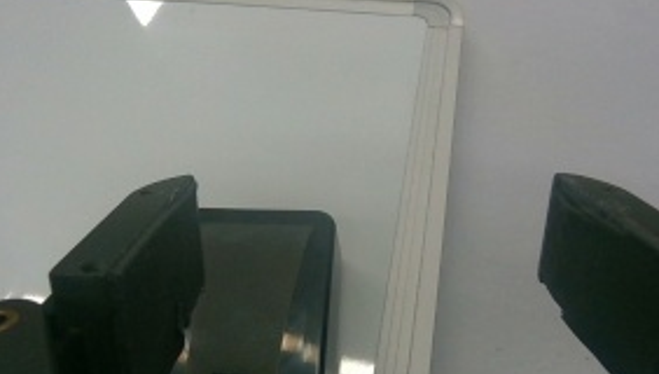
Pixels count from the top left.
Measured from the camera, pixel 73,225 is 7.9 inches away.
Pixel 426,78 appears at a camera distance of 9.2 inches.
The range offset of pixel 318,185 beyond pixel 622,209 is 4.8 inches.
